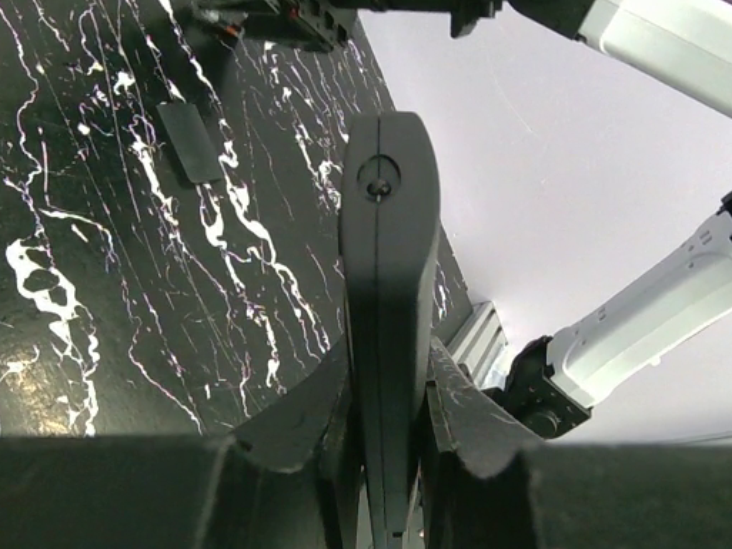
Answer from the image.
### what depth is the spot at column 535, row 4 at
34 centimeters.

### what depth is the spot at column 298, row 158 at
51 centimeters.

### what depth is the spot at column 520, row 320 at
86 centimeters.

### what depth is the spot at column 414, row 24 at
78 centimeters.

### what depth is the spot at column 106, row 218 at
31 centimeters.

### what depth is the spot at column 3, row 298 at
26 centimeters.

